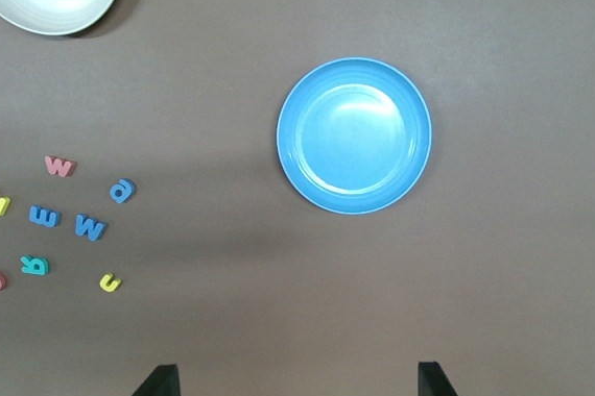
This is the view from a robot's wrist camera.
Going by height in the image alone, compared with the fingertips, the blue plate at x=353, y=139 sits higher.
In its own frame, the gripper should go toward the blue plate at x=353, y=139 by 1.9 inches to the right and 4.9 inches up.
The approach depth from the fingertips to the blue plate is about 15.2 inches.
